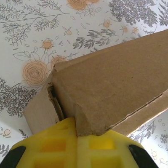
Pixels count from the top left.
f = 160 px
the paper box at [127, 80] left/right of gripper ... right
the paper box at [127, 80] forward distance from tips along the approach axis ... 1.8 cm
